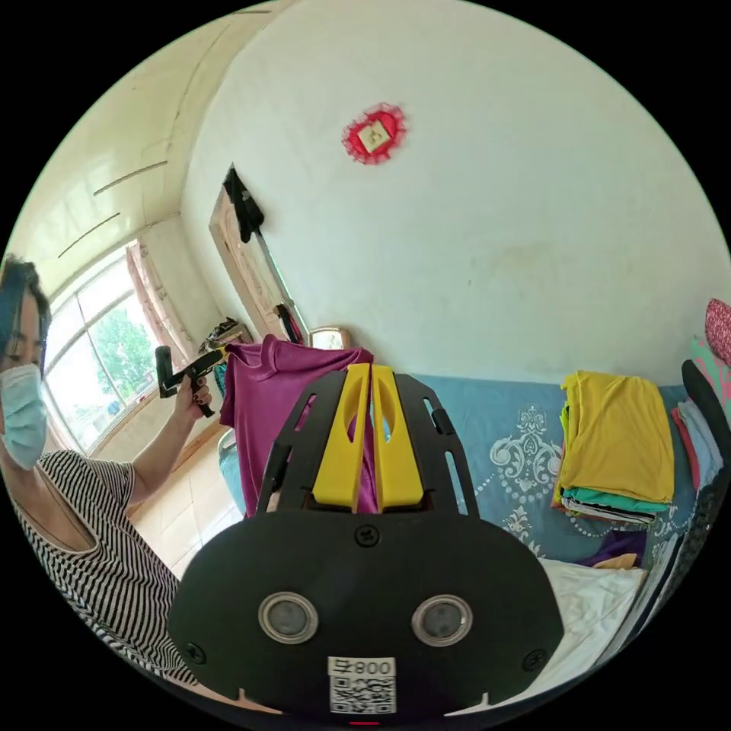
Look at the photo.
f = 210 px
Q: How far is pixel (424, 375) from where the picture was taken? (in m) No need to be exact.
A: 1.27 meters
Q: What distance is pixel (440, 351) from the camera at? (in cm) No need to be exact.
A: 112 centimeters
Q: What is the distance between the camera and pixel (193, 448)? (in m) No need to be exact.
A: 3.20 meters
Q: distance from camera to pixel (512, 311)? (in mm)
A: 763 millimeters
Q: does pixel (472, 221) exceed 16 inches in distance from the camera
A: yes
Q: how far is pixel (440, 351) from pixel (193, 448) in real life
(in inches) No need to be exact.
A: 180 inches
